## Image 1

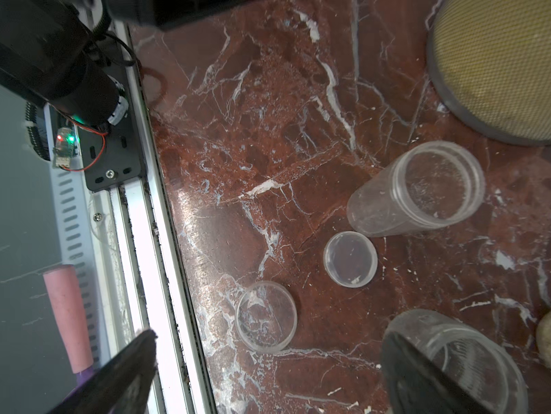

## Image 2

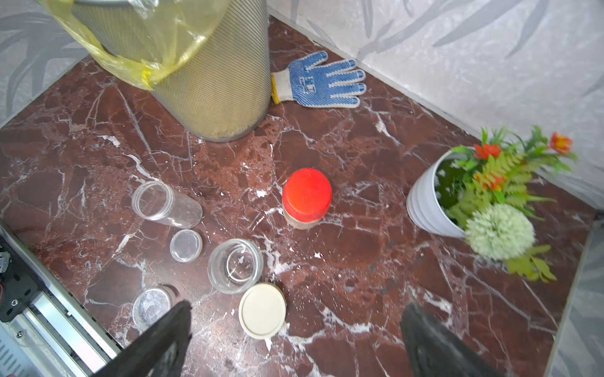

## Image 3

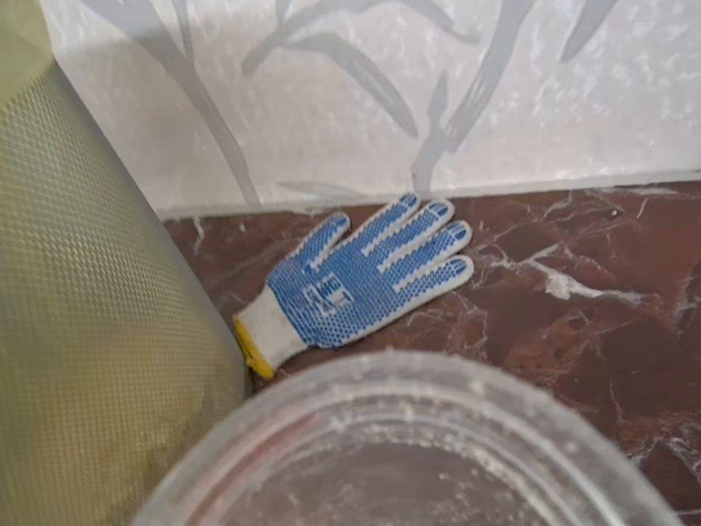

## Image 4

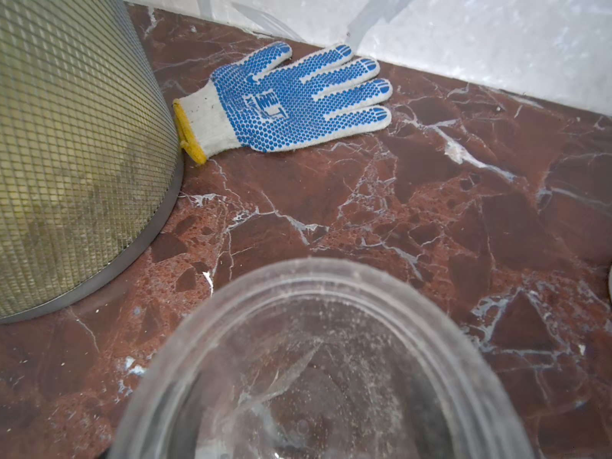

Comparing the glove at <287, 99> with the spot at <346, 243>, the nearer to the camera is the spot at <346, 243>.
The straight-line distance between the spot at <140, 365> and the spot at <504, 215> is 0.293 metres.
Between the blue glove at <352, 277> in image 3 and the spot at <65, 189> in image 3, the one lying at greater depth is the blue glove at <352, 277> in image 3.
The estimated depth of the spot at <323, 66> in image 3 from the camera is 0.464 metres.
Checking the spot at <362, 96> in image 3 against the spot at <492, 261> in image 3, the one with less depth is the spot at <492, 261> in image 3.
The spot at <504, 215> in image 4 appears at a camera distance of 0.218 metres.
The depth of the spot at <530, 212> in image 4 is 0.221 metres.
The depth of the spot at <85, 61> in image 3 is 0.528 metres.
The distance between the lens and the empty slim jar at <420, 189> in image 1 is 0.160 metres.
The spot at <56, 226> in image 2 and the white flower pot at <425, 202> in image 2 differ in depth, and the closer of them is the white flower pot at <425, 202> in image 2.
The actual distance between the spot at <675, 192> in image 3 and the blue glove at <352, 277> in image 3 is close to 0.266 metres.
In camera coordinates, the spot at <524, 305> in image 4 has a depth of 0.188 metres.
